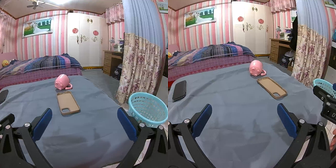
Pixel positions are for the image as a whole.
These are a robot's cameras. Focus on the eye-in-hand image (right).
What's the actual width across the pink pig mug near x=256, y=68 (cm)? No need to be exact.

roughly 8 cm

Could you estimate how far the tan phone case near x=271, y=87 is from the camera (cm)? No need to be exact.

roughly 34 cm

